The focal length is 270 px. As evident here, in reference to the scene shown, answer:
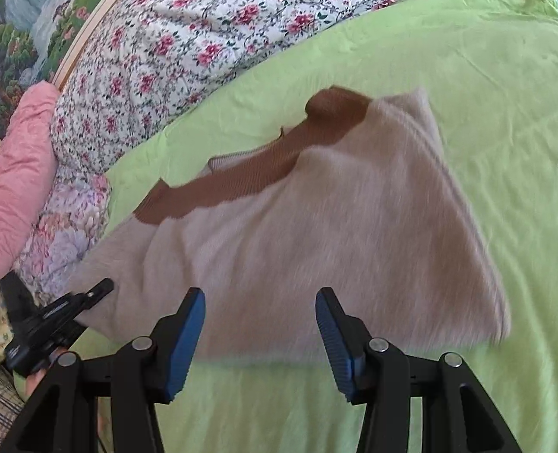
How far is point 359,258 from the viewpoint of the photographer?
16.8cm

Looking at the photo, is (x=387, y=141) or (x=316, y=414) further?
(x=387, y=141)

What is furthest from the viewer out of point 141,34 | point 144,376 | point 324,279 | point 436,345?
point 141,34

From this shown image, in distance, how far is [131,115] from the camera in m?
0.571

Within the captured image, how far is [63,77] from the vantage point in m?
0.660

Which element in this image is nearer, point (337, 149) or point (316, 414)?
point (316, 414)

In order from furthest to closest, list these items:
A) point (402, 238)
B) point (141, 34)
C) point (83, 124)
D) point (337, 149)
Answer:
1. point (83, 124)
2. point (141, 34)
3. point (337, 149)
4. point (402, 238)

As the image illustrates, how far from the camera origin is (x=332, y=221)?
0.649 feet

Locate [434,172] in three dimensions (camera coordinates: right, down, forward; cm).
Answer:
(10.8, -3.7, 15.9)

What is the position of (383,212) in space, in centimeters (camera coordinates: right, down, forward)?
(7.0, -0.9, 16.9)

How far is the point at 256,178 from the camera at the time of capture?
1.146 ft

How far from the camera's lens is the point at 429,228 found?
5.59 inches

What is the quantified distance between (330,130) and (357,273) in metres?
0.196

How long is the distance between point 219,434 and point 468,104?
38.3cm

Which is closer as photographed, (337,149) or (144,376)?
(144,376)

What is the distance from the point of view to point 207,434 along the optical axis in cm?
17.3

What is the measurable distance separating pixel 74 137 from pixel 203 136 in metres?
0.478

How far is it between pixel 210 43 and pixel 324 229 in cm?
47.2

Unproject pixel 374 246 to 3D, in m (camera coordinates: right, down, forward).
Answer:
(0.062, 0.013, 0.163)

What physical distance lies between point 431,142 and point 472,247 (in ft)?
0.360

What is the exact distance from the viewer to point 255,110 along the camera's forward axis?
1.539ft

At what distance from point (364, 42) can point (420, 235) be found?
0.413m

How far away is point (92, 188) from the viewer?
71.7 centimetres
